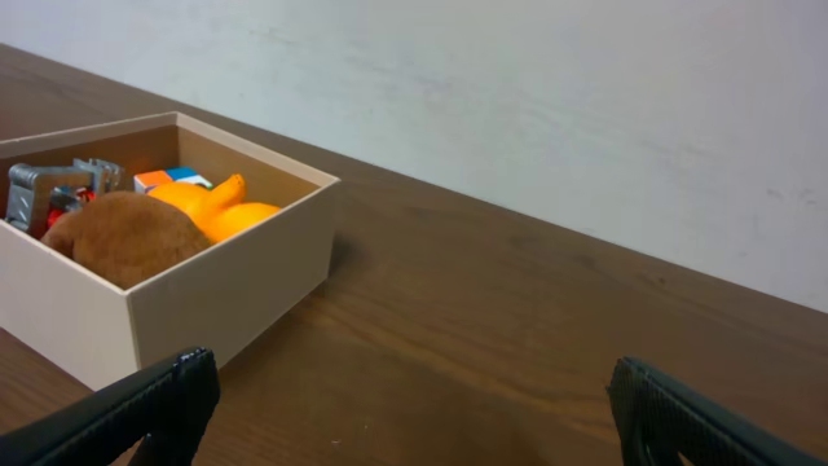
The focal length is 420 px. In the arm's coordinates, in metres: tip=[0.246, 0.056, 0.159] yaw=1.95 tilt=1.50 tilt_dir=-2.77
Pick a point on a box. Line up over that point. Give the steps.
Box: pixel (233, 298)
Where the gripper would land: below the image
Gap right in the image ~ -0.097 m
Gap up in the image ~ 0.145 m
Image right, in the arm's axes = (cos(yaw), sin(yaw)) = (cos(1.95), sin(1.95)) = (-0.370, 0.929)
Image up, in the arm's axes = (-sin(yaw), cos(yaw)) = (-0.929, -0.370)
Move = gap right * image right + gap up * image up = -0.097 * (-0.370, 0.929) + 0.145 * (-0.929, -0.370) = (-0.099, -0.144) m
Goal = tip + move = (0.246, 0.056) + (-0.099, -0.144) = (0.147, -0.088) m
Distance to move = sqrt((-0.099)**2 + (-0.144)**2) = 0.175 m
Lined up before the move (within 0.02 m)? 0.175 >= 0.02, so no
